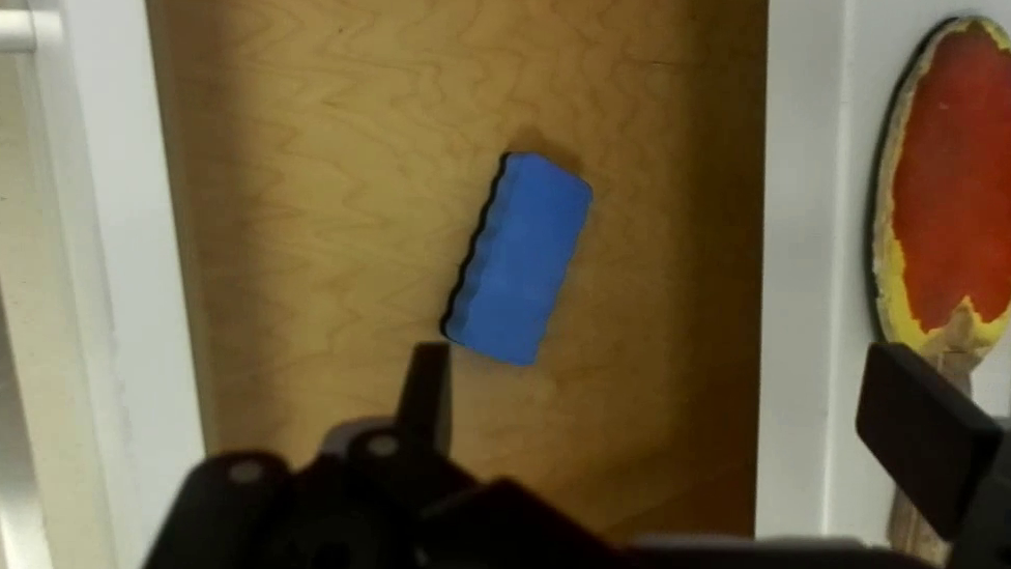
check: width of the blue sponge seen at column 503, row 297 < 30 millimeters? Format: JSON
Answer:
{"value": false}
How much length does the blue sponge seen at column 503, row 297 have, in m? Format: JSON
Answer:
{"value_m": 0.106}
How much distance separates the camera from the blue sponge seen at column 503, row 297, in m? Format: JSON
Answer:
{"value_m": 0.396}
